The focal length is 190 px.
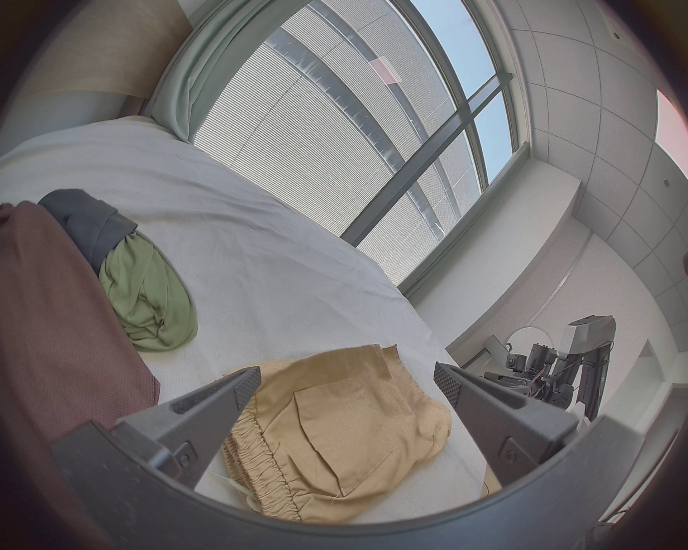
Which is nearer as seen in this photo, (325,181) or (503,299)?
(325,181)

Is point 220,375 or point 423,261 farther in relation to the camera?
point 423,261

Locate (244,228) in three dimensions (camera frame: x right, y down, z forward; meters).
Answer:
(-0.255, -0.120, 0.438)

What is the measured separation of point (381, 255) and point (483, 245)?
3.927 ft

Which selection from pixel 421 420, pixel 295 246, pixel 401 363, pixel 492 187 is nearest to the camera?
pixel 421 420

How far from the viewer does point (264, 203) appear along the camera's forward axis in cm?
70.5

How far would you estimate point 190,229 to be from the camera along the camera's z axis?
27.7 centimetres

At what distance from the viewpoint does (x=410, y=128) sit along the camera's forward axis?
1.171 metres

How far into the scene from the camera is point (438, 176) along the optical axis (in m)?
1.490

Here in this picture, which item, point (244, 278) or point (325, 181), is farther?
point (325, 181)

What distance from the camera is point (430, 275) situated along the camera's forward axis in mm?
2043

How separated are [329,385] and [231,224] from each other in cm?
41.0

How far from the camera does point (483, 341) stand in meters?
2.005

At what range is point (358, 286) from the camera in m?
0.748

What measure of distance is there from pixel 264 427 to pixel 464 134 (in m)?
2.270

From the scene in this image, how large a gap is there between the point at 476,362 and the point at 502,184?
2.248m

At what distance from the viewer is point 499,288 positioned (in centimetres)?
156.9

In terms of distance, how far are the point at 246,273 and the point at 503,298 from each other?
240.2cm

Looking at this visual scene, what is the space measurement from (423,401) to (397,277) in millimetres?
1859

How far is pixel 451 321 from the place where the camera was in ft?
5.905

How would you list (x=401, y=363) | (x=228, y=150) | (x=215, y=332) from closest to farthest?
(x=215, y=332) < (x=401, y=363) < (x=228, y=150)

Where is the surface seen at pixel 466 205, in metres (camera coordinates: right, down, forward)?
(1.484, -0.847, 1.916)

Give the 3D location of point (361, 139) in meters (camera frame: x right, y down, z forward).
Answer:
(0.119, -0.934, 1.101)
